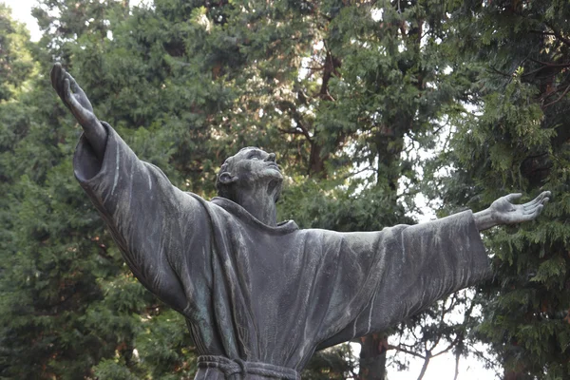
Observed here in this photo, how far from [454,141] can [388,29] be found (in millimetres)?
4071

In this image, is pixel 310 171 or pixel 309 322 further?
pixel 310 171

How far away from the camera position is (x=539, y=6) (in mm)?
8258

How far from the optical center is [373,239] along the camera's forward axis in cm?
417

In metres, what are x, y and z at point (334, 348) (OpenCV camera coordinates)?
(0.67, 2.11, 12.27)

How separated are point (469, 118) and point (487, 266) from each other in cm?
448

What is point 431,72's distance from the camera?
12.0m

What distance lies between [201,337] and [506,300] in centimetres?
523

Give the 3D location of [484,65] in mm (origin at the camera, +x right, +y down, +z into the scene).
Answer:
(2000, -1249, 9195)

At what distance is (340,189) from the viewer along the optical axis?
38.7 ft

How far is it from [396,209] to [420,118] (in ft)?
5.24

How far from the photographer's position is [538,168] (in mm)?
8742

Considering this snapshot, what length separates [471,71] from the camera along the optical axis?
39.0ft

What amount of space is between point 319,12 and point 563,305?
7466mm

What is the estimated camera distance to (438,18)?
12086 mm

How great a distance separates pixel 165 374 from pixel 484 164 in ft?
17.0

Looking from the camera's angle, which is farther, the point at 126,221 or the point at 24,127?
the point at 24,127

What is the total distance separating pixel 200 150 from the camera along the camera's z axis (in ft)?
51.2

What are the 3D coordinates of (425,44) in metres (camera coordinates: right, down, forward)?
(1.89, -1.97, 12.41)

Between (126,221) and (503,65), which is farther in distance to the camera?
(503,65)

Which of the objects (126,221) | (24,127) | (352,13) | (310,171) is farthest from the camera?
(24,127)

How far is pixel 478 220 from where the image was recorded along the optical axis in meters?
4.11

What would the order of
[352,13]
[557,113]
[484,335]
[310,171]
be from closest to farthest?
[557,113] → [484,335] → [352,13] → [310,171]
